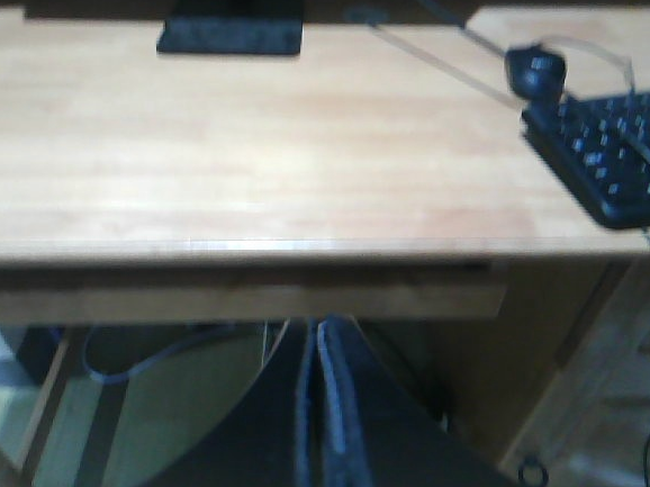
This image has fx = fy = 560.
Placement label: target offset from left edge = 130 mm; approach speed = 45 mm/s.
I'm checking: the keyboard at (x=617, y=153) further than 24cm from the camera? Return a boolean.
True
distance camera the point at (x=336, y=178)
Measure in cm.
51.0cm
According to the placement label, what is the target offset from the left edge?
The target offset from the left edge is 130 mm.
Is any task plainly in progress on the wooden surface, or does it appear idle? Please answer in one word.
Idle
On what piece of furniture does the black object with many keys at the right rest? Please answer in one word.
Desk
The point at (x=402, y=279) — depth (cm)?
50.4cm
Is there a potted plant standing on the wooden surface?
No, there is no potted plant on the wooden surface.
